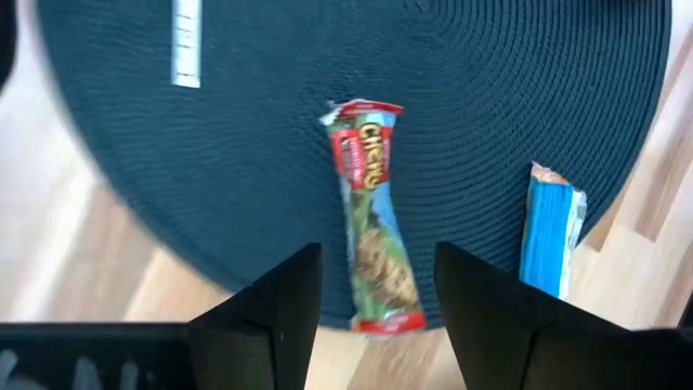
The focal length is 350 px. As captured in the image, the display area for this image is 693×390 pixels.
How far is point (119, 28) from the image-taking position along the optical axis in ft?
0.558

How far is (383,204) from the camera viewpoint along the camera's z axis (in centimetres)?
19.4

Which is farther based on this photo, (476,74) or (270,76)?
(476,74)

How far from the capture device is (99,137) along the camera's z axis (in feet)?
0.566

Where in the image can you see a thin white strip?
(186, 43)

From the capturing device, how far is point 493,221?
0.227 meters

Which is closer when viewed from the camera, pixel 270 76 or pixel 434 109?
pixel 270 76

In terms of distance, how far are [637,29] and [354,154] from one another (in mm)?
223

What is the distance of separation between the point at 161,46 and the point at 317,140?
3.59 inches

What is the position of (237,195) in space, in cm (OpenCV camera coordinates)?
(-6.0, -0.2, 19.0)

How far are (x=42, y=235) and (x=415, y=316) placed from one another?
199 millimetres

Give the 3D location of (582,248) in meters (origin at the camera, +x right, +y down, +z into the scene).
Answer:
(0.165, 0.035, 0.247)

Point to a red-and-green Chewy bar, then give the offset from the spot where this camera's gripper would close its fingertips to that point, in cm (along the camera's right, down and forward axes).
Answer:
[373,217], offset (0.3, -0.9, 8.2)

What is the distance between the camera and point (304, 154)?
0.642 feet

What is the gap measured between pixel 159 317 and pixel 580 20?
31.6cm

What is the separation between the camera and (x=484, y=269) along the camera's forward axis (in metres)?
0.084

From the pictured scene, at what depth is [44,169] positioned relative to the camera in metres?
0.169

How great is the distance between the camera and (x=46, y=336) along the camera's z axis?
35 mm

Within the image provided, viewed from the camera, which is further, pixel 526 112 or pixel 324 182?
pixel 526 112
